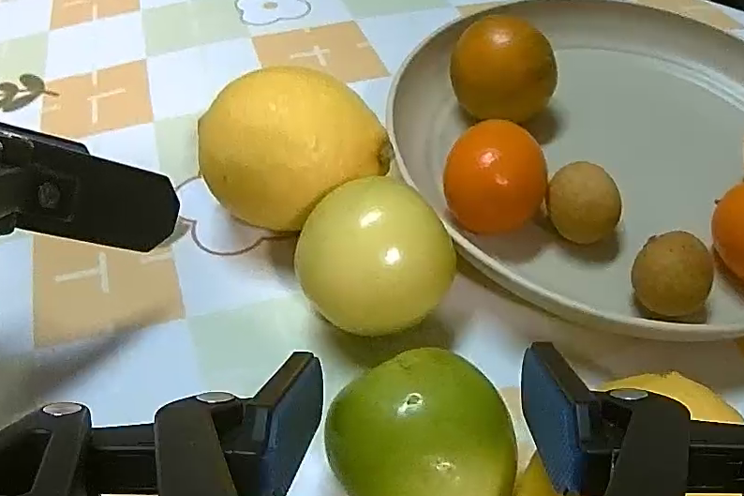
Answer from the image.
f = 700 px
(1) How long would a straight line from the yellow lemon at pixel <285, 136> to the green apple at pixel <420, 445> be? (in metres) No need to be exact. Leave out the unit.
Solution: 0.12
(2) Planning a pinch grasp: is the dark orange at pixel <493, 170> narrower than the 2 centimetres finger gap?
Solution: No
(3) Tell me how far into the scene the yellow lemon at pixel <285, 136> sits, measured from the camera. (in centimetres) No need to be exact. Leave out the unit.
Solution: 21
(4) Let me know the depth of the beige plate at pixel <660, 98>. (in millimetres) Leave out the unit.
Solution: 302
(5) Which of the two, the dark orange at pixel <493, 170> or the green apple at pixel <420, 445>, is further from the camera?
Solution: dark orange
